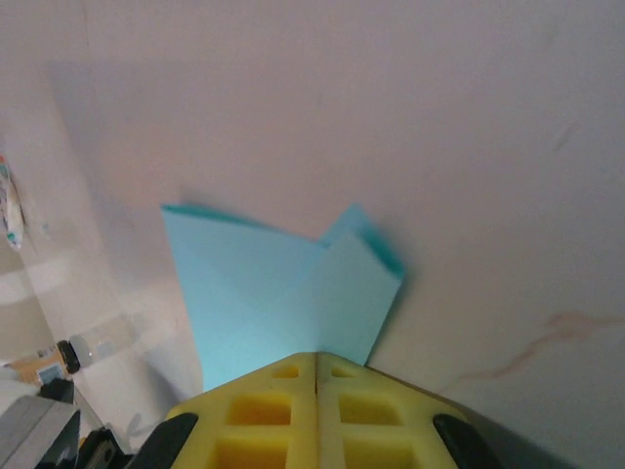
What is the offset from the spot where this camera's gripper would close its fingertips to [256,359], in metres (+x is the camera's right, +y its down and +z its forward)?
(-0.018, 0.004, 0.021)

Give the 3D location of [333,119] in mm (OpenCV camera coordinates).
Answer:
(4, -20, 68)

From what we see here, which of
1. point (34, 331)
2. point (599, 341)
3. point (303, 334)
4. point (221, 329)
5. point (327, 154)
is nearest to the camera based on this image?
point (599, 341)

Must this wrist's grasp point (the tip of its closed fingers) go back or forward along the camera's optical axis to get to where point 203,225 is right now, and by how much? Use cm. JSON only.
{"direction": "forward", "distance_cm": 2.0}

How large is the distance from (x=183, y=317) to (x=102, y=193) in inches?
3.00

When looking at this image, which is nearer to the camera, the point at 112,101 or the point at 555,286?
the point at 555,286

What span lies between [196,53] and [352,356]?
8.0 centimetres

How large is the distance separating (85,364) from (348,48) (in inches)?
19.39

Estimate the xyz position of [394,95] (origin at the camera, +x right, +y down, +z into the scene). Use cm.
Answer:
(1.3, -2.1, 5.9)

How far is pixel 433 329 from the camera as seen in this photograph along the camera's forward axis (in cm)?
6.7

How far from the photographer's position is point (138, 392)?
10.68 inches

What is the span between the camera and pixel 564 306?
0.051 metres

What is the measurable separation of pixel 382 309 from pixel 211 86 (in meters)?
0.065

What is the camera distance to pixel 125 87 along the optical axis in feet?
0.413

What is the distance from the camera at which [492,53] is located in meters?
0.047

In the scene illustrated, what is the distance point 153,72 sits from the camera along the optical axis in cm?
10.9

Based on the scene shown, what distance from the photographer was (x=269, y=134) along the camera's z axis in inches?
3.23

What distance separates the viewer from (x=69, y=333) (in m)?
0.451

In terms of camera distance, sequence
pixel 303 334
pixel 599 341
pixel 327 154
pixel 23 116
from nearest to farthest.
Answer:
pixel 599 341 → pixel 327 154 → pixel 303 334 → pixel 23 116

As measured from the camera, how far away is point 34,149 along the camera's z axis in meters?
0.264

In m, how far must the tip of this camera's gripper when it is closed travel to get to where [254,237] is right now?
0.037

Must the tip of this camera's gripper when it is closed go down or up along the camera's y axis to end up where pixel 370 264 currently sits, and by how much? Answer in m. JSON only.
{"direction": "up", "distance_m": 0.028}

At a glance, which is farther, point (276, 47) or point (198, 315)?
point (198, 315)

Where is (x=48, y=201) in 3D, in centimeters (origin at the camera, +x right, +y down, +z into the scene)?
(-19.8, -2.5, 28.6)

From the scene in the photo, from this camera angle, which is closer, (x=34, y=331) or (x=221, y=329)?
(x=221, y=329)

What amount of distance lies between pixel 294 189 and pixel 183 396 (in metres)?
0.156

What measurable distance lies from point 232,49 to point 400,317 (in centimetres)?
6.5
